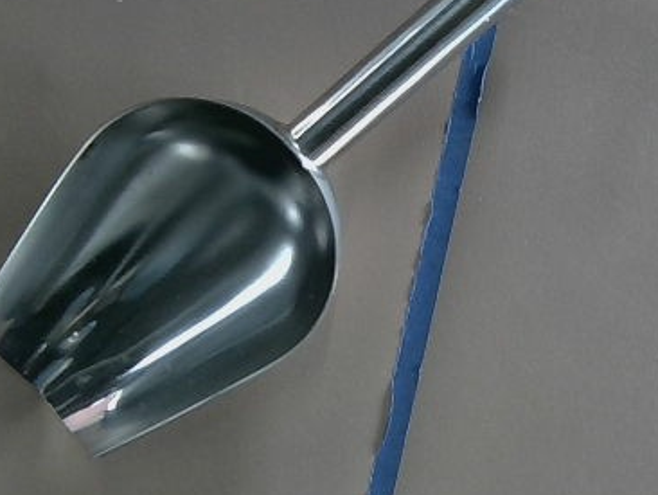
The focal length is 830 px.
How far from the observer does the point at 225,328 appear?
299 mm

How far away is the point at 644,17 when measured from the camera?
11.92 inches

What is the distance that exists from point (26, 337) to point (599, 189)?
0.221 metres

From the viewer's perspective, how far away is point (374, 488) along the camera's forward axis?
333 mm

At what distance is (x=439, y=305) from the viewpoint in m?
0.322

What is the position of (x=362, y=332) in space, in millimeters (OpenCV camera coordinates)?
(13, 33, 326)

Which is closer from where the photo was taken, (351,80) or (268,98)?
(351,80)

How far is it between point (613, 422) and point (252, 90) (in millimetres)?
192

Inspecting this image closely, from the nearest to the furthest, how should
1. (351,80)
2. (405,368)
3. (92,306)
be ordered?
1. (351,80)
2. (92,306)
3. (405,368)

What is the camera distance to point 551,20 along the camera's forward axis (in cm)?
30.5

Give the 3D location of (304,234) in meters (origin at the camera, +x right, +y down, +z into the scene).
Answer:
(-0.008, -0.004, 0.287)

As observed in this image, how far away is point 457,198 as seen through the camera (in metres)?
0.316

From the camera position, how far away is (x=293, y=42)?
0.314 meters

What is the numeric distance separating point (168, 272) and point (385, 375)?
94 millimetres

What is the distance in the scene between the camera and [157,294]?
0.299m

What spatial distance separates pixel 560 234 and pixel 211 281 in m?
0.133

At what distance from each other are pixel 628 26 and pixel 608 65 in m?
0.016

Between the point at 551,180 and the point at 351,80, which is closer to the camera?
the point at 351,80

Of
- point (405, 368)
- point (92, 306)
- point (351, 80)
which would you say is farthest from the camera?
point (405, 368)

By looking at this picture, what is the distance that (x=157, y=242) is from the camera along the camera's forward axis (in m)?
0.294

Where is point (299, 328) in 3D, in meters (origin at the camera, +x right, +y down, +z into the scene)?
(-0.010, 0.028, 0.292)

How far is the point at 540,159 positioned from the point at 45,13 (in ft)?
0.634
